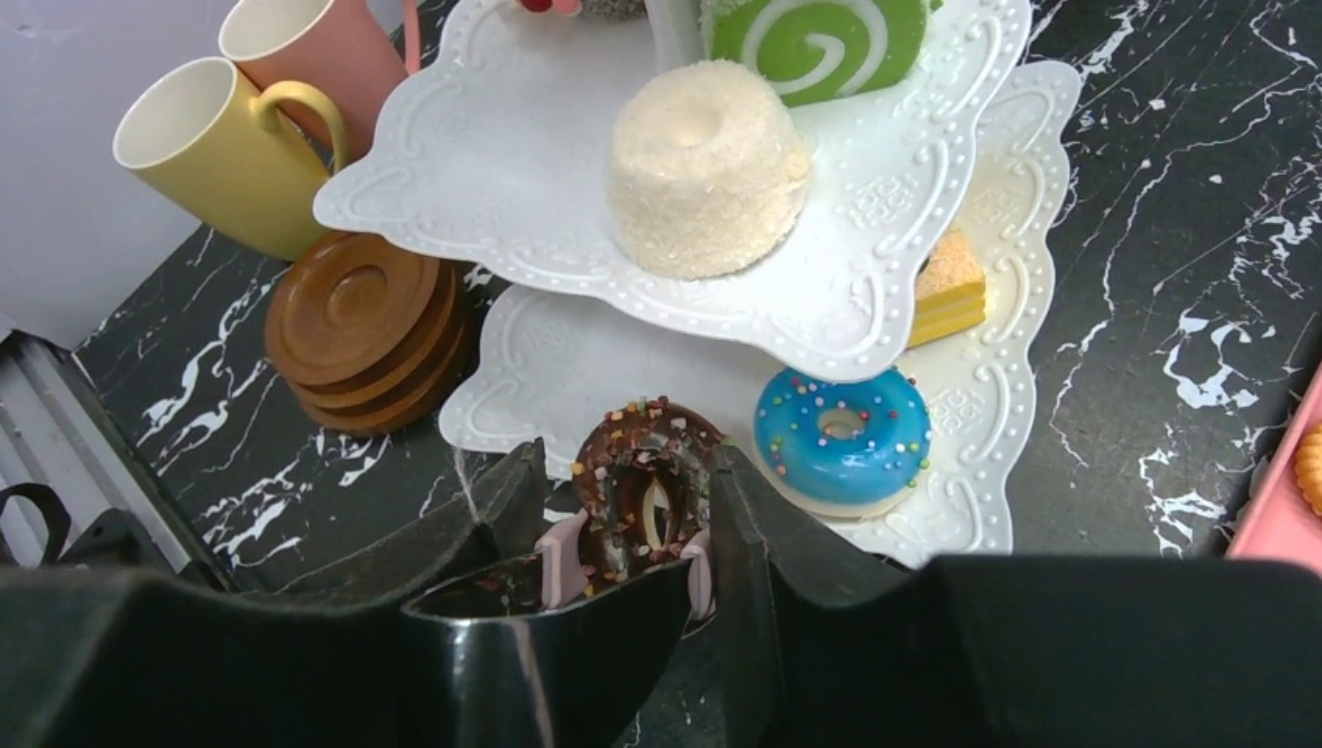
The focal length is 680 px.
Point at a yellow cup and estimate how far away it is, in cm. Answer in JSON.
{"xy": [208, 144], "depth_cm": 34.6}
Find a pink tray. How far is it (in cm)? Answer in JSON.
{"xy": [1279, 536], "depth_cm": 22.3}
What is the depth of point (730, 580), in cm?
9.4
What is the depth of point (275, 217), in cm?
39.5
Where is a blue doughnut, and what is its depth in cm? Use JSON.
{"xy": [847, 471], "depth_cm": 24.2}
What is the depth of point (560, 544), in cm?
14.9
